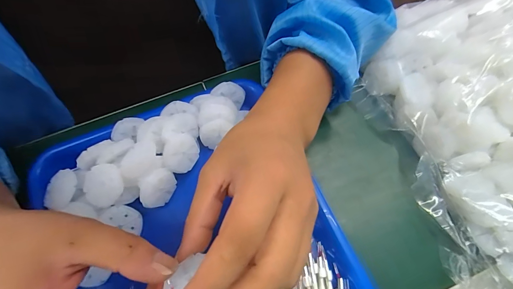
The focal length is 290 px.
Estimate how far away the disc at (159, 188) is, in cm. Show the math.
Edges: (157, 168), (157, 207)
Real span ~ 3.6 cm
Span in the image = 207 - 168 = 39 px
Distance from the camera = focal length * real span / span in the image = 290 * 3.6 / 39 = 26.8 cm
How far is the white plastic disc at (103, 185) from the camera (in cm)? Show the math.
Edges: (103, 163), (103, 207)
Real span ~ 4.0 cm
Span in the image = 207 - 163 = 44 px
Distance from the camera = focal length * real span / span in the image = 290 * 4.0 / 44 = 26.4 cm
